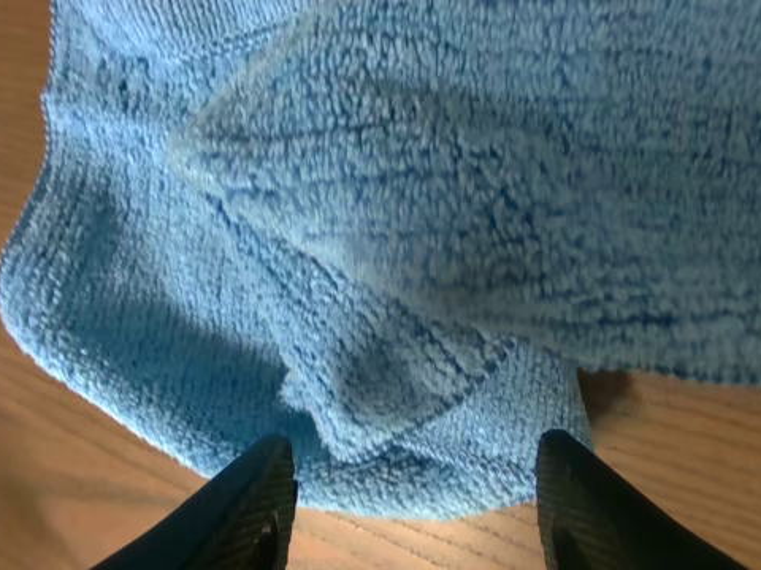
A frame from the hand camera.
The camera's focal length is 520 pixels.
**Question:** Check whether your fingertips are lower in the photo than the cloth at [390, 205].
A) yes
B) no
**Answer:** A

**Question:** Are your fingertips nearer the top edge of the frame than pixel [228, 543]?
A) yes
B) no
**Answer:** A

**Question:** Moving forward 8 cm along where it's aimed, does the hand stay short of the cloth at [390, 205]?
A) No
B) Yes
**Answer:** A

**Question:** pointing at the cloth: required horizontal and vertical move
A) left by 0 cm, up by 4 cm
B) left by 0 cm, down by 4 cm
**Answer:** A

